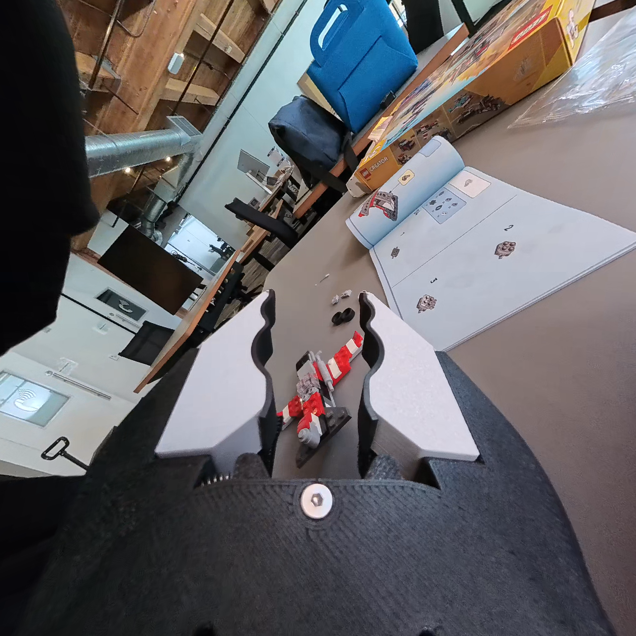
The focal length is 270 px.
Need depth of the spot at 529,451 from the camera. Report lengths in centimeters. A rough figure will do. 6 centimeters.
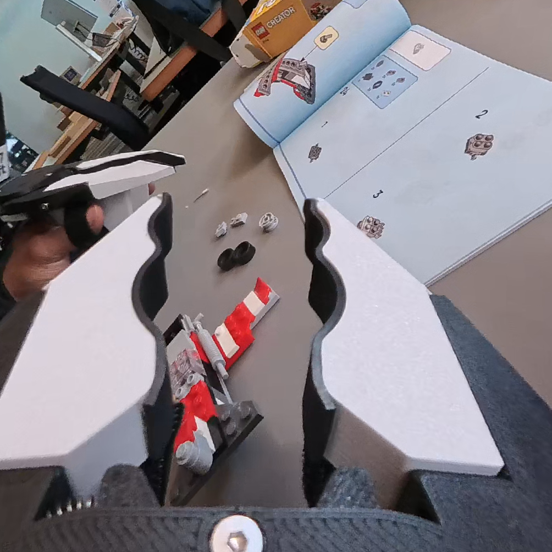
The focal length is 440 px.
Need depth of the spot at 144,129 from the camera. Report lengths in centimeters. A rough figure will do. 166 centimeters.
